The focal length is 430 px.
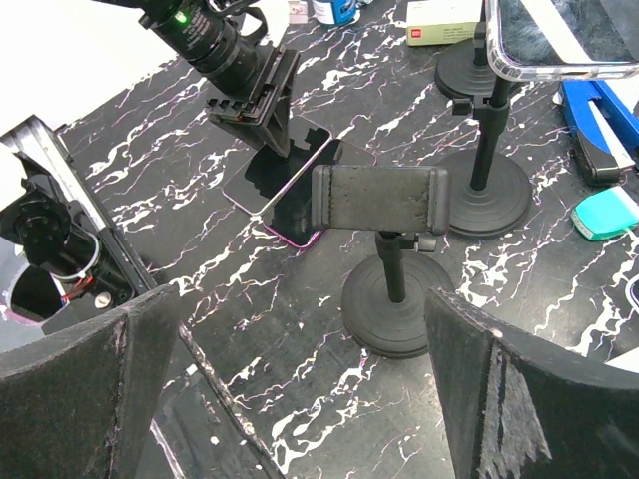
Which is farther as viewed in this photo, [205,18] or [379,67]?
[379,67]

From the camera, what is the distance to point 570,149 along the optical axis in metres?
0.480

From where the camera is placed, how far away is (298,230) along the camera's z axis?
495mm

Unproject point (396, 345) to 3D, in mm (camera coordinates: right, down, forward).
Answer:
(71, 98, 399)

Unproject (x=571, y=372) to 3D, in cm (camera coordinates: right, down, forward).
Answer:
(4.3, 2.3, 7.3)

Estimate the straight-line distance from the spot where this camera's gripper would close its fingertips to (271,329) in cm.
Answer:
31.2

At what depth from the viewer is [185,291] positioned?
0.492 m

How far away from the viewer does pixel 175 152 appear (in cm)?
60.4

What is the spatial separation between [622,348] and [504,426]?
373 mm

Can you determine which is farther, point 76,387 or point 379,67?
point 379,67

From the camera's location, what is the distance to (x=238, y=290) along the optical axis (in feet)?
1.571

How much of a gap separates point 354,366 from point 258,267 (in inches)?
6.12

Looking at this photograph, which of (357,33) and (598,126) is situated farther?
(357,33)

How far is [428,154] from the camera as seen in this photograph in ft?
1.693

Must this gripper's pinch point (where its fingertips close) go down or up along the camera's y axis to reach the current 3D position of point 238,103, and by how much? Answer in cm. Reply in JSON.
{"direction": "up", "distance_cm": 16.5}

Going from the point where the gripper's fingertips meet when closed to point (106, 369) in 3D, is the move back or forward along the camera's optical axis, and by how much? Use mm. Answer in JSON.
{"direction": "back", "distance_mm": 52}

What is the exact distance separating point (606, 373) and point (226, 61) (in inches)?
17.01

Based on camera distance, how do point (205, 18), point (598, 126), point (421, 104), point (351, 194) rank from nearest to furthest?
1. point (351, 194)
2. point (205, 18)
3. point (598, 126)
4. point (421, 104)

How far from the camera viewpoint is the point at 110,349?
99 millimetres

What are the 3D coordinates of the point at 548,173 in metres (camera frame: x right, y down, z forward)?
(0.252, -0.073, 0.472)

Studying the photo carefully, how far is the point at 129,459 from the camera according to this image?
0.110 m

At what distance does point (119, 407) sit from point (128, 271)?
1.471 ft

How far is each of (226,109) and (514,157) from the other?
1.077ft

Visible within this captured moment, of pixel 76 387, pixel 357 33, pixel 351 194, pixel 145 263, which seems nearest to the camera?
pixel 76 387

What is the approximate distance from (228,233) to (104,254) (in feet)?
0.514

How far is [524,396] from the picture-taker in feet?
0.254

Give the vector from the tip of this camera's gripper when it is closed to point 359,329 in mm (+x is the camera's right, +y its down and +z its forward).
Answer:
(46, 68, 267)
